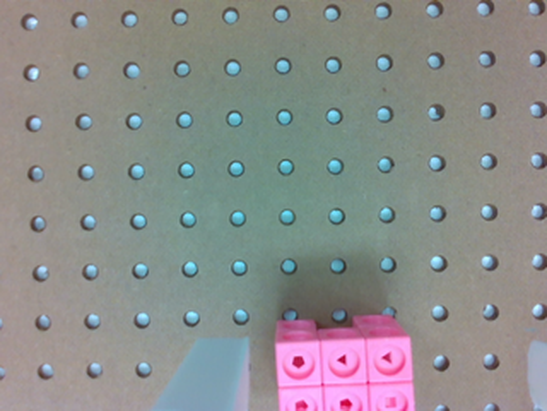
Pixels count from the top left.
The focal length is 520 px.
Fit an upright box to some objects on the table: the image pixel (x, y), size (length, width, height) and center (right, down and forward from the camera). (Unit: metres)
1. pink plastic cube block: [388, 348], [0.021, 0.020, 0.040], [0.051, 0.065, 0.248] m
2. pink plastic cube block: [298, 358], [0.021, 0.019, 0.040], [0.011, 0.067, 0.249] m

